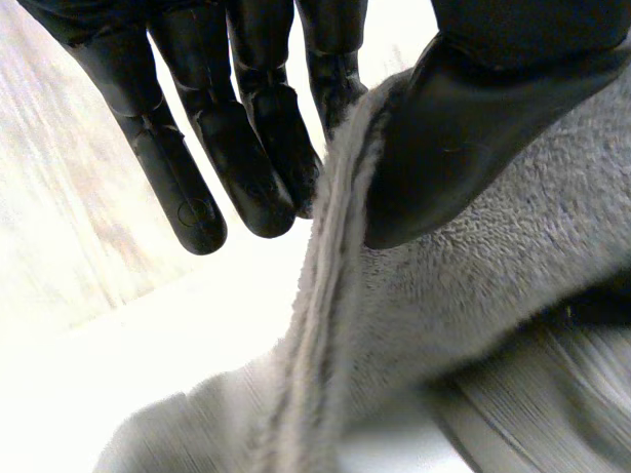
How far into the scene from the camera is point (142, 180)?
0.577m

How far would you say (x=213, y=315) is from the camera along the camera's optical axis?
509 mm

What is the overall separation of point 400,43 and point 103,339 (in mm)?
823

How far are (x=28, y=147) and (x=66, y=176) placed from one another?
52 mm

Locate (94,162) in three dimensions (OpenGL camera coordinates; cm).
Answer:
(-29.5, 9.9, -53.9)

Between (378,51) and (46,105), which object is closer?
(46,105)

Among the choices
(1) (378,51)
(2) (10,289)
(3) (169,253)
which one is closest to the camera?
(2) (10,289)

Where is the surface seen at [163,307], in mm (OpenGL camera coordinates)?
(-216, -101, -572)

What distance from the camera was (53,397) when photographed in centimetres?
41.0

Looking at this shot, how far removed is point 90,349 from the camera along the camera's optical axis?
49.9 centimetres

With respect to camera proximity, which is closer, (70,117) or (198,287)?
(70,117)

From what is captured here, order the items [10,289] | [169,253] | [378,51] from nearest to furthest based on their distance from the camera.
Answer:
[10,289] < [169,253] < [378,51]

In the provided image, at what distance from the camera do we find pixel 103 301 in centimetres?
54.7

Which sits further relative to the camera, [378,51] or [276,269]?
[378,51]

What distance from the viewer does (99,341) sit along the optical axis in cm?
51.7

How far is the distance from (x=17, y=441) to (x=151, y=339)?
6.14 inches

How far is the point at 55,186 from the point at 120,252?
115 millimetres

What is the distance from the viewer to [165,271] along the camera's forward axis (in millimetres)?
598

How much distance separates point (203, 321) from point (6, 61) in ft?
1.276

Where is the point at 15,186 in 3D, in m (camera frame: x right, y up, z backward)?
(-0.363, 0.061, -0.488)

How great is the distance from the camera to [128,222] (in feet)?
1.855

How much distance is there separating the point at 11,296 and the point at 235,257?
0.299 m

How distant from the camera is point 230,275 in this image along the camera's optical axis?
63.5cm
